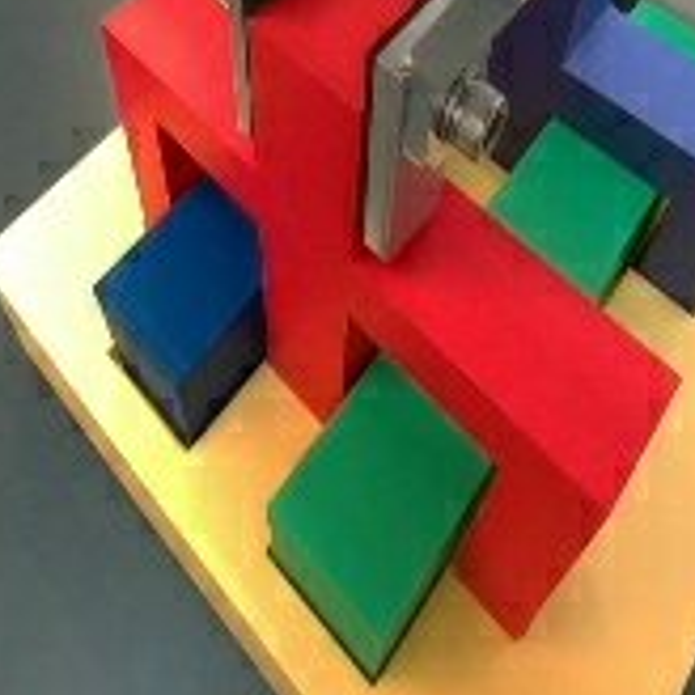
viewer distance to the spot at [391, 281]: 5.6 inches
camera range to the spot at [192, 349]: 7.1 inches
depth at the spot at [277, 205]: 6.0 inches
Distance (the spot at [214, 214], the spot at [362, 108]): 3.7 inches
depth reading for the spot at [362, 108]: 4.6 inches
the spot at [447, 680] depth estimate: 6.9 inches
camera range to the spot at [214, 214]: 7.8 inches
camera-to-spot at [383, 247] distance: 5.2 inches
